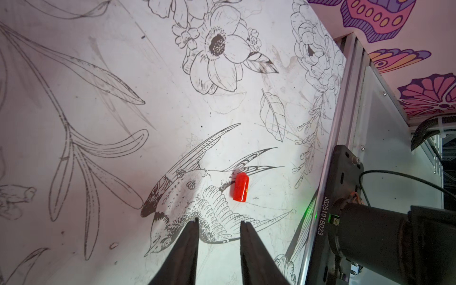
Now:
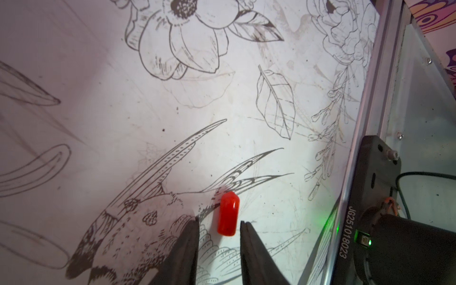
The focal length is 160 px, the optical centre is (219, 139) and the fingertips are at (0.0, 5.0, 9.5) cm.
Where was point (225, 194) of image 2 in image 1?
[238, 175]
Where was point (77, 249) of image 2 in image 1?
[148, 198]
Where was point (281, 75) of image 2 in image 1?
[277, 96]
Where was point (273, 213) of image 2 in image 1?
[269, 194]
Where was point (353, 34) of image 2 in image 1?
[327, 70]
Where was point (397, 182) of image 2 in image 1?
[360, 178]
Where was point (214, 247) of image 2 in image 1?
[230, 212]
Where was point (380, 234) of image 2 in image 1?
[347, 216]
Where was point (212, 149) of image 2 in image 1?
[230, 142]
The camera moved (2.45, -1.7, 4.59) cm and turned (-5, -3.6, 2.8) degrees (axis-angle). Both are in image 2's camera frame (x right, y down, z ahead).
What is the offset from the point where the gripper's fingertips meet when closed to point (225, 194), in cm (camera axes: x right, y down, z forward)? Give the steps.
Match in image 1: (238, 175)
Lens distortion: small
With the camera's turn undone = (238, 175) rotated by (5, 3.6, -2.8) degrees = (249, 160)
Disparity in y = 160 - 194 = -34 px
Pixels from centre = 160 - 139 = 21 px
Depth = (focal length · move down - pixels from centre · move ahead) / disparity = (160 · (-1.7) - 21 · 4.59) / (-34) = (-272 - 96.39) / (-34) = -368.39 / (-34) = 10.8 cm
Right of the camera ≈ 0.4 cm
Down from the camera ≈ 3.5 cm
Offset = (right, down, depth) - fingertips = (0.4, 3.5, 10.8) - (0.0, 5.0, 9.5) = (0.4, -1.5, 1.3) cm
Between the fingers? no
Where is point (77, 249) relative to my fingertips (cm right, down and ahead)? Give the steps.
Match in image 1: (148, 198)
Lens distortion: small
With the camera's turn undone = (148, 198) rotated by (5, 3.6, -2.8) degrees = (164, 184)
Disparity in x = 164 - 77 = 87 px
Pixels from centre = 164 - 219 = -55 px
Depth = (focal length · move right - pixels from centre · move ahead) / disparity = (160 · 2.45 - (-55) · 4.59) / 87 = (392 - (-252.45)) / 87 = 644.45 / 87 = 7.4 cm
Right of the camera ≈ -6.6 cm
Down from the camera ≈ 4.8 cm
Offset = (right, down, depth) - fingertips = (-6.6, 4.8, 7.4) - (0.0, 5.0, 9.5) = (-6.6, -0.2, -2.1) cm
Between the fingers? no
